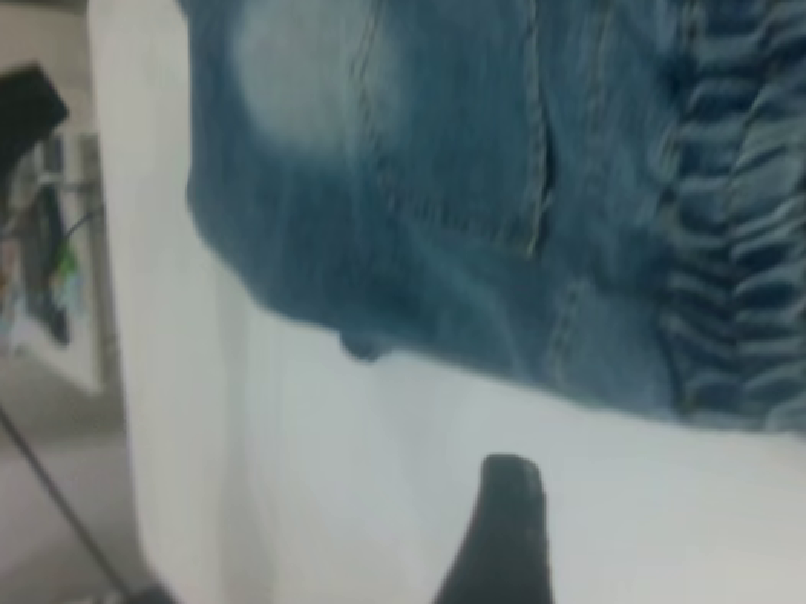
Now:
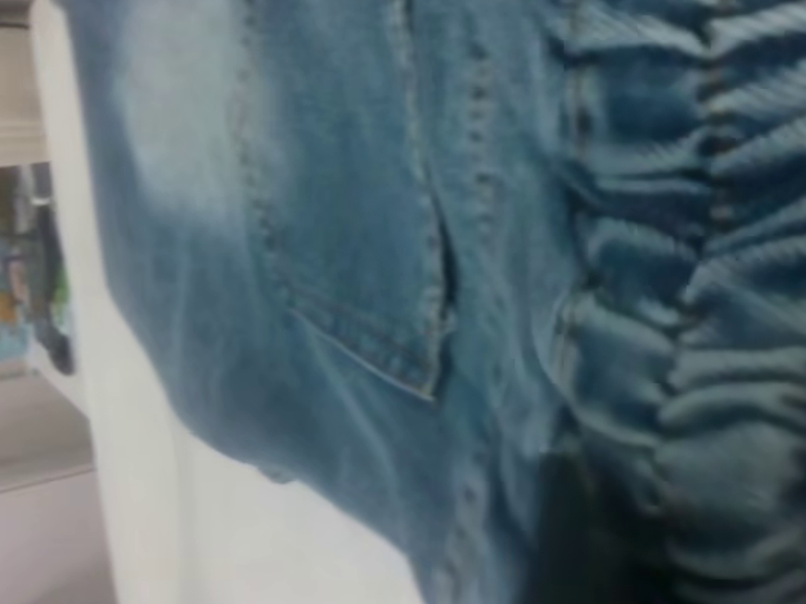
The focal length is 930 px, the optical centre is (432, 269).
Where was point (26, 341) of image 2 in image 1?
[13, 318]
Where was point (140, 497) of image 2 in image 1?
[177, 431]
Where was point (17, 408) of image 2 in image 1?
out of view
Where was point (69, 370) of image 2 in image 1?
[66, 340]
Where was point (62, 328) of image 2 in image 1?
[60, 301]
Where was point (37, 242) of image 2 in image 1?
[39, 220]
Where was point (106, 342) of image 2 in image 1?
[152, 291]
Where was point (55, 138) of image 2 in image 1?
[110, 107]
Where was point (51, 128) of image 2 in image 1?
[105, 97]
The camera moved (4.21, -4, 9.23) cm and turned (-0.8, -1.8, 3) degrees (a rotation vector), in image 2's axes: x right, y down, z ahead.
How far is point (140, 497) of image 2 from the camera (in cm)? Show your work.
Same point in image 1: (177, 431)
Lens distortion: small
Without the rotation = (177, 431) rotated by (0.8, 1.8, -3) degrees = (217, 429)
Disparity in x = 217 - 140 = 77 px
Pixels from centre = 217 - 432 = -215 px
Depth = (focal length * move right - pixels from centre * move ahead) / disparity = (930 * 4.21 - (-215) * 9.23) / 77 = (3915.3 - (-1984.45)) / 77 = 5899.75 / 77 = 76.6 cm
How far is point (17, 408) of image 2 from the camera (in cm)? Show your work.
Same point in image 1: out of view, so can't triangulate
Estimated depth ~ 359.8 cm
